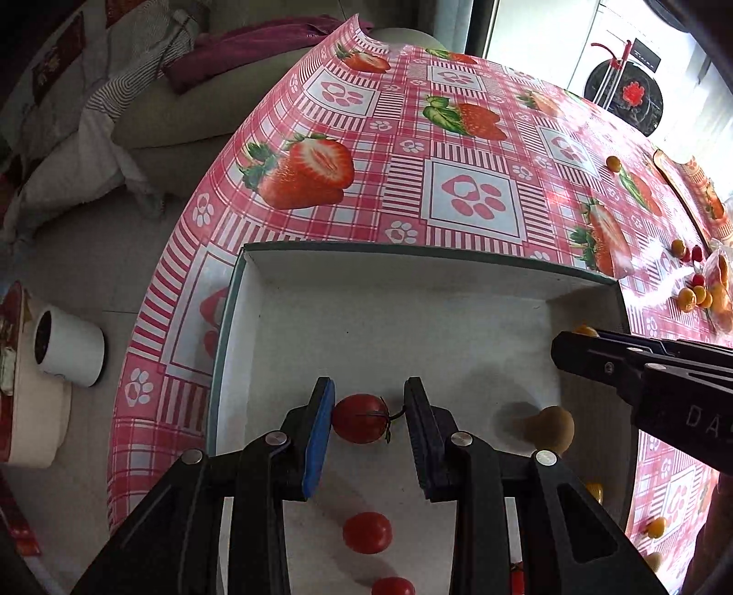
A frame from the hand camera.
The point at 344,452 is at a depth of 4.7 inches.
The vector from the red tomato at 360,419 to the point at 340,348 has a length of 1.6 inches.
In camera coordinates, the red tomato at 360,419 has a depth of 4.1 inches.
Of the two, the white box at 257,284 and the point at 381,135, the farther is the point at 381,135.
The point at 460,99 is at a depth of 9.3 inches.
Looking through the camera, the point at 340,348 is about 5.4 inches away.
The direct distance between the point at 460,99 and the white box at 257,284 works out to 11.5 inches.
